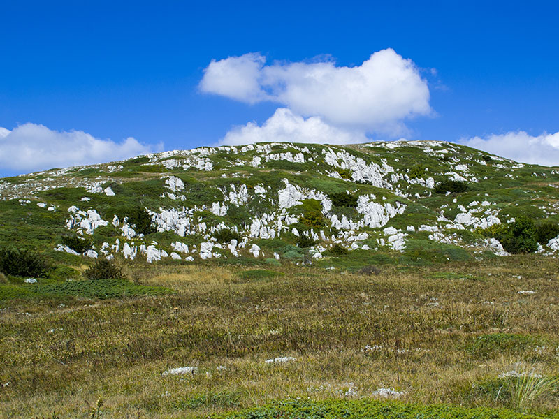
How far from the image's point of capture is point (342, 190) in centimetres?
5737

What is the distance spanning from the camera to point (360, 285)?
23.2 meters

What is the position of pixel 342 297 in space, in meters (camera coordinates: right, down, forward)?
(3.38, 4.72, 19.15)

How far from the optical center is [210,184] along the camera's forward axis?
53.7 meters

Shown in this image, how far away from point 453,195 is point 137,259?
56.0 m

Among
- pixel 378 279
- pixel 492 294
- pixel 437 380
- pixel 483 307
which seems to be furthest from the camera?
pixel 378 279

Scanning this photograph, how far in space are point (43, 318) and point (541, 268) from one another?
36.5 meters

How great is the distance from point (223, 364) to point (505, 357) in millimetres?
7269

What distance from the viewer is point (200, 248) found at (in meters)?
39.0

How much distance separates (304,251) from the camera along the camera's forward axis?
40483 mm

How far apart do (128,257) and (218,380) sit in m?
29.2

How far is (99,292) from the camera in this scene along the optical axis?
21.8 meters

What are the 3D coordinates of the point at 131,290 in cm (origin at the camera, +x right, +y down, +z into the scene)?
(-900, 493, 2215)

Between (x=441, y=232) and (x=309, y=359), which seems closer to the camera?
(x=309, y=359)

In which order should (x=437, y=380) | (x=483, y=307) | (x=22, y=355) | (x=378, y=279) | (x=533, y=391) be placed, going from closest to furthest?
(x=533, y=391), (x=437, y=380), (x=22, y=355), (x=483, y=307), (x=378, y=279)

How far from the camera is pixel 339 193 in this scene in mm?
55699

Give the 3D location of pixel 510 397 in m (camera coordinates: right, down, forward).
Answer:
(4.05, 3.30, 6.24)

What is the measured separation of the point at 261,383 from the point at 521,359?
20.8 ft

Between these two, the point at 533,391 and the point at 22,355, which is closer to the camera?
the point at 533,391

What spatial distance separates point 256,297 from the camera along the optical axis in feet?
66.9

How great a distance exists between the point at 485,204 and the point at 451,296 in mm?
44388

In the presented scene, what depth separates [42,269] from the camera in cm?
2557

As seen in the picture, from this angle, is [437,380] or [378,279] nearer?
[437,380]
